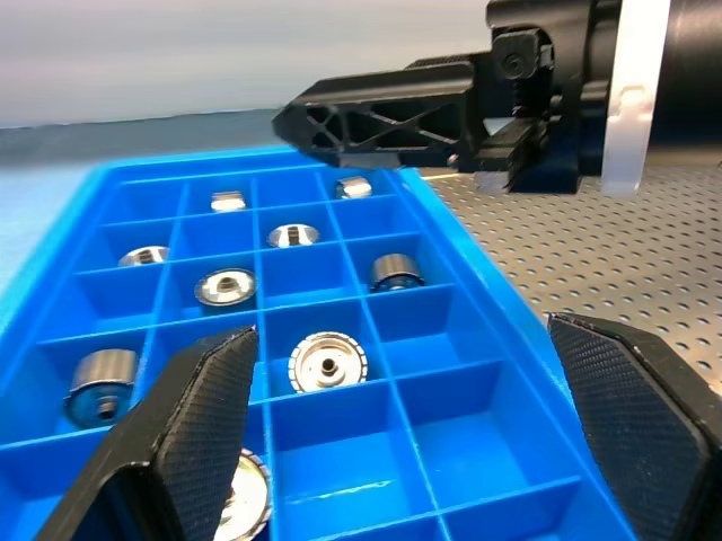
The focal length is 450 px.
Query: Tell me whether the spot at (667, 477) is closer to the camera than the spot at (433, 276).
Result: Yes.
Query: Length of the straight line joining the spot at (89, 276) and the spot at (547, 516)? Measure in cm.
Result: Around 24.5 centimeters.
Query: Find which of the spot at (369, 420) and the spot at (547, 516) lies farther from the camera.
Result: The spot at (369, 420).
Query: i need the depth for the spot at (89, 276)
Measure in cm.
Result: Around 24.2 centimeters.
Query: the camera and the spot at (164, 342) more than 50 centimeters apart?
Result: No.
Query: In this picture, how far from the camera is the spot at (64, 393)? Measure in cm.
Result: Around 20.9 centimeters.
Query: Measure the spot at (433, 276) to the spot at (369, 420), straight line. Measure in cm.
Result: Around 9.9 centimeters.
